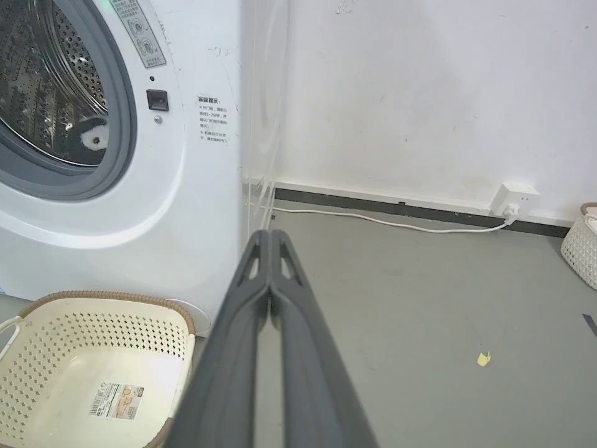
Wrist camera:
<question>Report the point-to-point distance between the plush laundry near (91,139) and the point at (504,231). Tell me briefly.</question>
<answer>Straight line: 1.205 meters.</answer>
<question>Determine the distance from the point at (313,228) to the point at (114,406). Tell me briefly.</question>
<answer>I get 0.680 meters.</answer>
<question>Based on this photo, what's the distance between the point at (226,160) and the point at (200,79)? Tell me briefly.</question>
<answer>0.087 meters or so.</answer>
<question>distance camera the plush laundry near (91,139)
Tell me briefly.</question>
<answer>Looks like 0.565 meters.</answer>
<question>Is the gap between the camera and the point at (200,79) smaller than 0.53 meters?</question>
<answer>yep</answer>
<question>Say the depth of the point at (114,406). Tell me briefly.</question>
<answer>Approximately 0.478 meters.</answer>
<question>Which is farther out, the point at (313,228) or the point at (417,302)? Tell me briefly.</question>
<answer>The more distant is the point at (313,228).</answer>
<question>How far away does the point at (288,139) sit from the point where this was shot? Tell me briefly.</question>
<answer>That's 0.882 meters.</answer>
